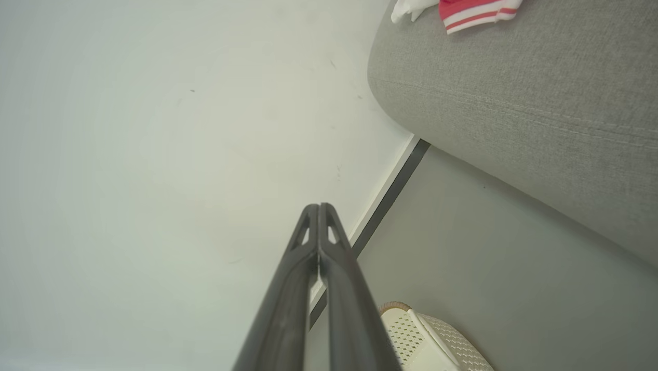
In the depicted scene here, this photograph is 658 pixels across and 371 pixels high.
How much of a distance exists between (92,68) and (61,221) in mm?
332

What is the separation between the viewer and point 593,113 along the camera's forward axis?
0.145 metres

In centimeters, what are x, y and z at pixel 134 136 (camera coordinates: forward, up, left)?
(50.5, 9.7, 38.6)

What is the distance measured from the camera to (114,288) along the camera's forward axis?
60.6 cm

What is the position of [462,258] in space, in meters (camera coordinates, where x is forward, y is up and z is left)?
(0.497, -0.146, -0.267)

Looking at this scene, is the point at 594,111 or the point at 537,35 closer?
the point at 594,111

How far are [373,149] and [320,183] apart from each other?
16.1cm

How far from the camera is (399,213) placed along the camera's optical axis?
2.280 ft

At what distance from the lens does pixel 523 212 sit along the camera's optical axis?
43.6 cm

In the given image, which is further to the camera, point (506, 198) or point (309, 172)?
point (309, 172)

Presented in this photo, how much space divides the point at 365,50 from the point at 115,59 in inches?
18.62

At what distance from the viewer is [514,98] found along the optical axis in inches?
7.56

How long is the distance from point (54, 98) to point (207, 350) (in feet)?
2.490

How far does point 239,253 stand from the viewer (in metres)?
0.665

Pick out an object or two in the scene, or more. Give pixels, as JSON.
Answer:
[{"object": "seat", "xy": [515, 102]}]

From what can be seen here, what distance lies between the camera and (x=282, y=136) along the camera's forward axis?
0.583 m

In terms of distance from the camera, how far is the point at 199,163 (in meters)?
0.556

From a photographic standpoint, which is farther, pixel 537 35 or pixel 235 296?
pixel 235 296
